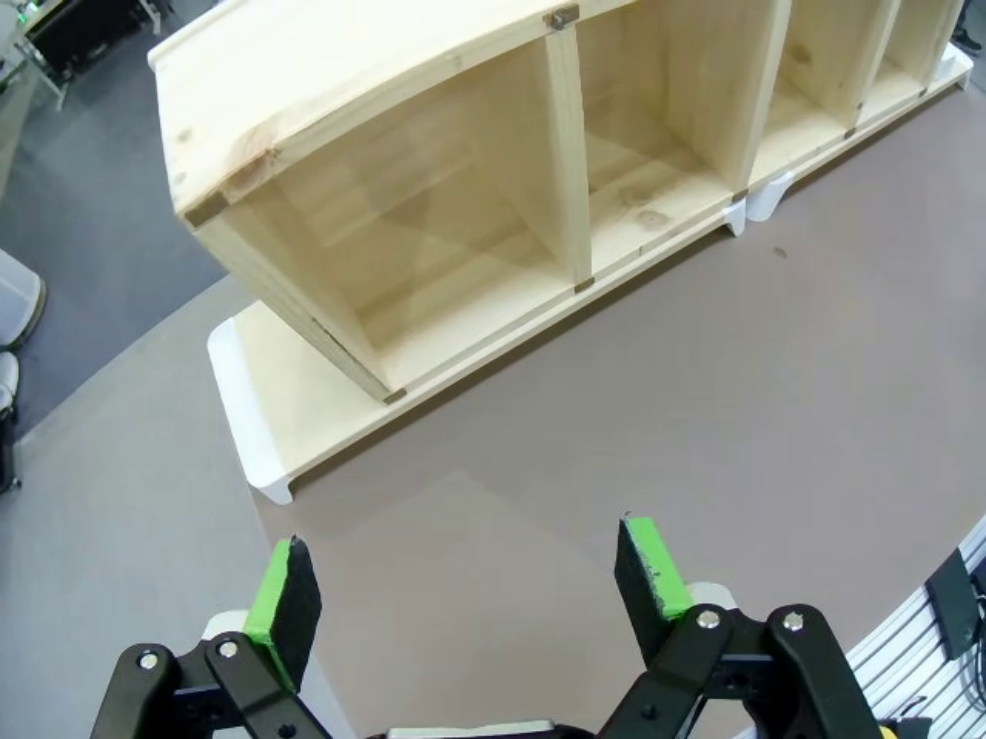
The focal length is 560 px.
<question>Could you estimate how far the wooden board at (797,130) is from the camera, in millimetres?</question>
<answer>491</answer>
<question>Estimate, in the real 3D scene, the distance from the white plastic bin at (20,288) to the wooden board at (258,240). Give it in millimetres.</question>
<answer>2602</answer>
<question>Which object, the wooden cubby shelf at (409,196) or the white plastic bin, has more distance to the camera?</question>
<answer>white plastic bin</answer>
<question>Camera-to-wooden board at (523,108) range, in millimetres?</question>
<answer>330</answer>
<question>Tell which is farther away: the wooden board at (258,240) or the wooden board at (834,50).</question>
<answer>wooden board at (834,50)</answer>
